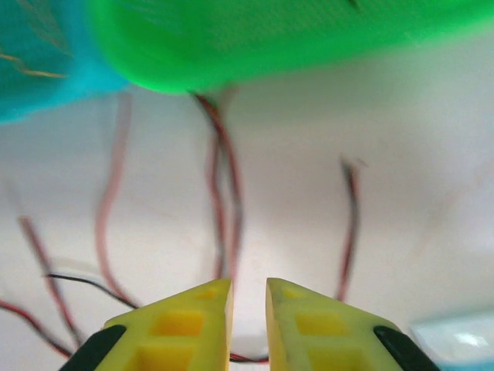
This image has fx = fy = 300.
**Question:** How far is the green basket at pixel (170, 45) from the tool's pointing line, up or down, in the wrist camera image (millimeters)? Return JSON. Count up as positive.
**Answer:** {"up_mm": 64}

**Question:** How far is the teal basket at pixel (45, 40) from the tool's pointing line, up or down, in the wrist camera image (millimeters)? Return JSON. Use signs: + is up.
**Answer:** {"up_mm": 66}

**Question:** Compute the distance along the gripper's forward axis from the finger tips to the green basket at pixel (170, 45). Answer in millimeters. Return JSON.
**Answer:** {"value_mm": 188}

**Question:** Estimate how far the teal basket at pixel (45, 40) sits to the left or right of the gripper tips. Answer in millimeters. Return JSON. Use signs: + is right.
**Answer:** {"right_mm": -214}

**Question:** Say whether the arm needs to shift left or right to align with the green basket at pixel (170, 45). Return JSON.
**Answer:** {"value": "left"}

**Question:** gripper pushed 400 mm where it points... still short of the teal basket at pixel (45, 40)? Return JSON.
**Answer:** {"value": false}

